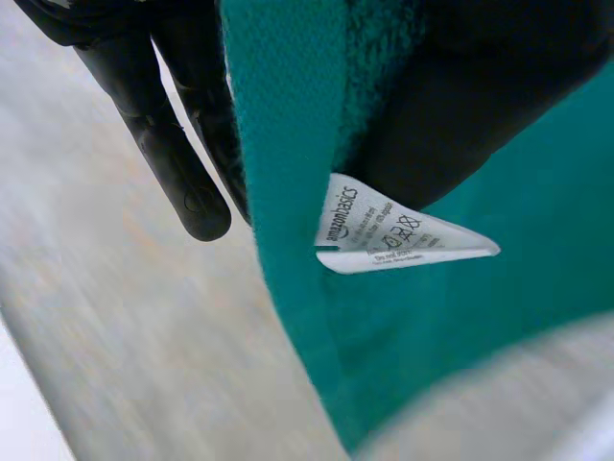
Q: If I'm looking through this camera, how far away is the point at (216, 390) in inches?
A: roughly 20.4 inches
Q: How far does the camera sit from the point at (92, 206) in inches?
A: roughly 23.1 inches
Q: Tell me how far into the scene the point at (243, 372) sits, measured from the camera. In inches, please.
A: roughly 20.6 inches
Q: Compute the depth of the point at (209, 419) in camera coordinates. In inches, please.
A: roughly 20.0 inches
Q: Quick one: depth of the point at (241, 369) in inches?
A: roughly 20.7 inches
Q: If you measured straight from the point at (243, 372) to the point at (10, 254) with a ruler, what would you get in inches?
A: roughly 15.8 inches
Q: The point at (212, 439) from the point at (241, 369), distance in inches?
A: roughly 3.8 inches
